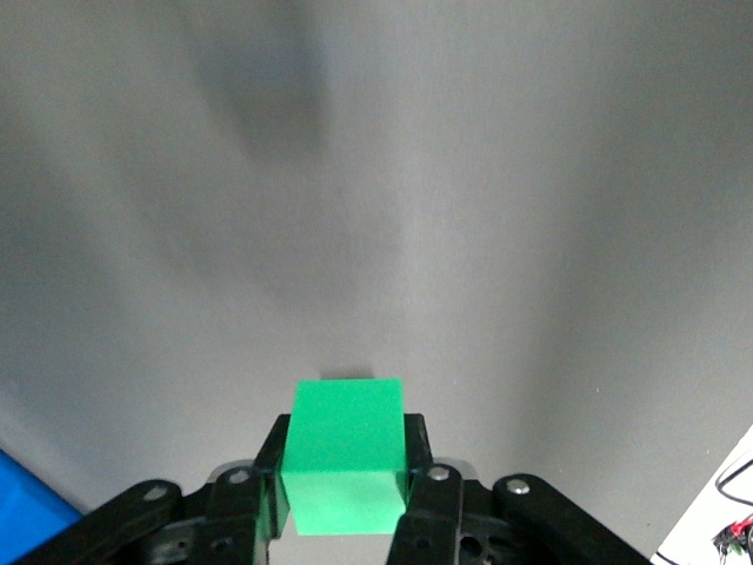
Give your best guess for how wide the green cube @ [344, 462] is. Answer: around 1.3 inches
